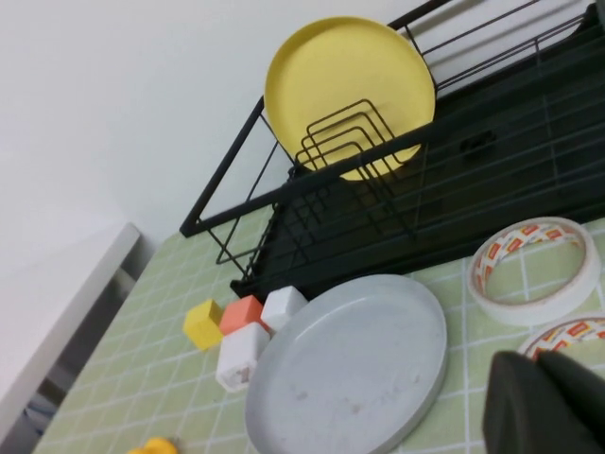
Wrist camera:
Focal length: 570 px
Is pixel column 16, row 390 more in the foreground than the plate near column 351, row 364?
Nope
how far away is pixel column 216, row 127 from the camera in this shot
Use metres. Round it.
About 0.85 metres from the camera.
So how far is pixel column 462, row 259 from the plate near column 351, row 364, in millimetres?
Just about 129 millimetres.
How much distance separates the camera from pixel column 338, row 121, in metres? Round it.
Estimated at 0.63 metres.
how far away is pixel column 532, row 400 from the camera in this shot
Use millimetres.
Its depth is about 94 millimetres.
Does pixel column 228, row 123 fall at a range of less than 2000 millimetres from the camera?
Yep
